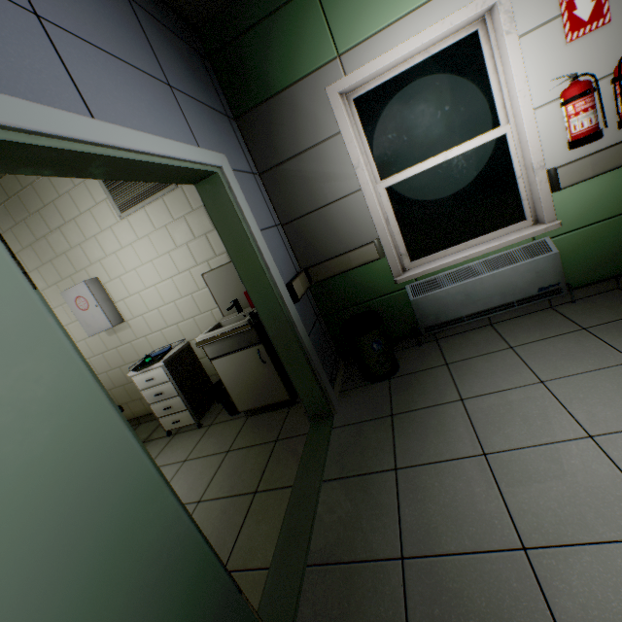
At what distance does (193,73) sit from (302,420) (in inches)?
113

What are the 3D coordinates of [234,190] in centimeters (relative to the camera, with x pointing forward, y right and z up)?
(218, -54, 84)

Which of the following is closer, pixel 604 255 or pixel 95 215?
pixel 604 255

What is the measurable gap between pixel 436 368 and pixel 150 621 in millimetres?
2410

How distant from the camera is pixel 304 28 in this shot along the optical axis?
2445mm

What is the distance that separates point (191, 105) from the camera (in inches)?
82.4

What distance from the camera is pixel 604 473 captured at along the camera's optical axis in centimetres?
139

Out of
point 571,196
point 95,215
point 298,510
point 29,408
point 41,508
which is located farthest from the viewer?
point 95,215

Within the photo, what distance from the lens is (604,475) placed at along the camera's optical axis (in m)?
1.38

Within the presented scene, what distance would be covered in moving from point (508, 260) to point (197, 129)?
8.60ft

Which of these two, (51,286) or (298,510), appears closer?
(298,510)

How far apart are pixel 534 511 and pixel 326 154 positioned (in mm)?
2764

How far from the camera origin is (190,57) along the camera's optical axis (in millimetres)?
2322

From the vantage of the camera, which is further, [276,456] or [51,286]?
[51,286]

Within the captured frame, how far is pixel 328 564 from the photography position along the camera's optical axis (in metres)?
1.52

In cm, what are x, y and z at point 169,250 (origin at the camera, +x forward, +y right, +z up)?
(333, -151, 65)

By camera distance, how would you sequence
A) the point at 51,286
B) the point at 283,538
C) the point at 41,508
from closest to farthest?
the point at 41,508 → the point at 283,538 → the point at 51,286

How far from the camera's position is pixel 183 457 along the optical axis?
301 centimetres

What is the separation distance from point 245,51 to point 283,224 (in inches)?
55.8

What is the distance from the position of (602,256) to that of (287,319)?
105 inches

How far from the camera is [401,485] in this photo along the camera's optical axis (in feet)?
5.76

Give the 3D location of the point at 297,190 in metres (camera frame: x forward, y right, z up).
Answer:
(2.87, -0.12, 1.12)

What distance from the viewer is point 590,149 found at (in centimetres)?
236
